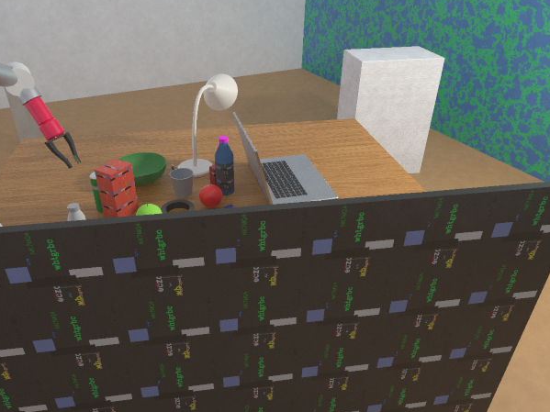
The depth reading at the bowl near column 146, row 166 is 1.61 meters.
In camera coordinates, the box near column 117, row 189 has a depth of 1.27 meters.
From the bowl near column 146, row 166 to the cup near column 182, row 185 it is 0.27 meters.
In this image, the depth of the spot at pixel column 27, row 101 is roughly 1.18 meters.
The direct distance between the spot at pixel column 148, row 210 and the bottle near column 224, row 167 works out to 0.30 meters.
